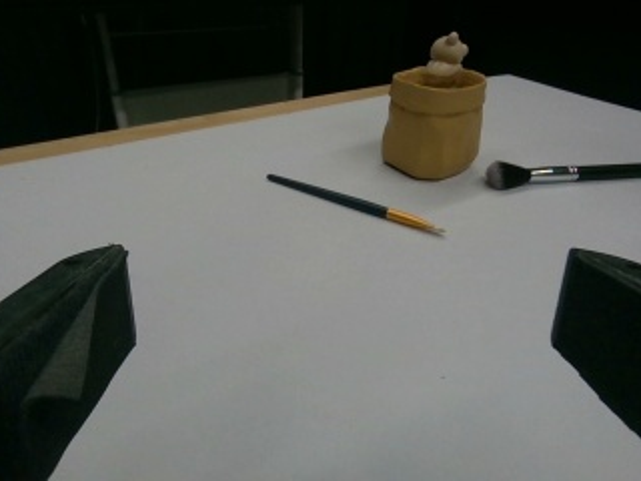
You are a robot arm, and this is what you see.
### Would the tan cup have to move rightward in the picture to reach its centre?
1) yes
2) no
2

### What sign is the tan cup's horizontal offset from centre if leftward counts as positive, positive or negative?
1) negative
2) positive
1

